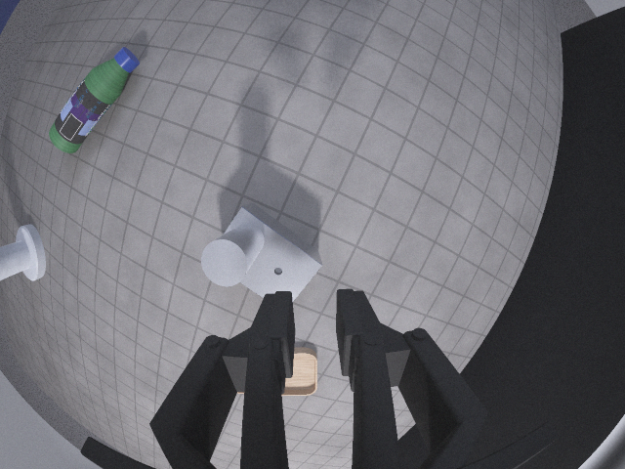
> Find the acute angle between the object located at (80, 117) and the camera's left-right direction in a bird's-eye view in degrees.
36°.
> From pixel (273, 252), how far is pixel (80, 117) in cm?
25.3 cm.
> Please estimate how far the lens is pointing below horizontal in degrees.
79°.
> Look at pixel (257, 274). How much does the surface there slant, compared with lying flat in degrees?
0°.
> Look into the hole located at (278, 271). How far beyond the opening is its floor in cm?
0.5 cm.
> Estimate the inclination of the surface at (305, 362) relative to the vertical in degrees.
90°.
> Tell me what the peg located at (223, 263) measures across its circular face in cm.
2.5 cm.
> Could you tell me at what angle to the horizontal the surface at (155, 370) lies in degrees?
0°.
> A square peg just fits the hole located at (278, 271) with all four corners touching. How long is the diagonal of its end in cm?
0.6 cm.
